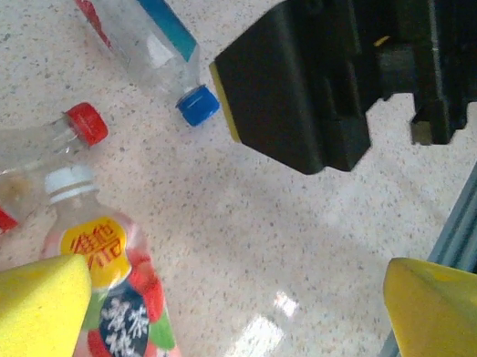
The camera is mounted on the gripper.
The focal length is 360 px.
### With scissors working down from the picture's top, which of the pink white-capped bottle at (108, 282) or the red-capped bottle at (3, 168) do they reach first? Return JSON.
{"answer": "the red-capped bottle"}

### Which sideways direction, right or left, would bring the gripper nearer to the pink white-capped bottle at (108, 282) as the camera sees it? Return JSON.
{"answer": "left"}

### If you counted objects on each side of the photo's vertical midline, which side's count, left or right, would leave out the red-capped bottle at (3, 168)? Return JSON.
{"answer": "right"}

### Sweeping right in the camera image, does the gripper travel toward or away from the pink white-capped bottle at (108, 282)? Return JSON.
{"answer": "away from"}

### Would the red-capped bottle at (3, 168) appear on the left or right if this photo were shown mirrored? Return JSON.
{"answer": "right"}

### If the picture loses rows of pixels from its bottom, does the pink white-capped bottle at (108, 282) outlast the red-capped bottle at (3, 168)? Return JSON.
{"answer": "no"}

